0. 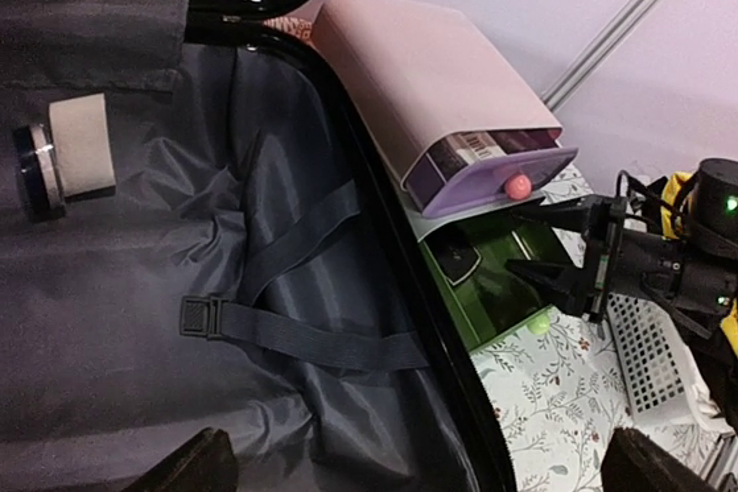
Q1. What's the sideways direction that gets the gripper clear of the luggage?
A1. Right.

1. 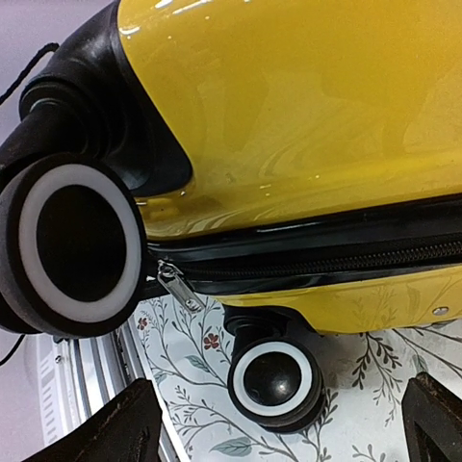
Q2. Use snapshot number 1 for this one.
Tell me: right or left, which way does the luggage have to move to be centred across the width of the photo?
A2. Left.

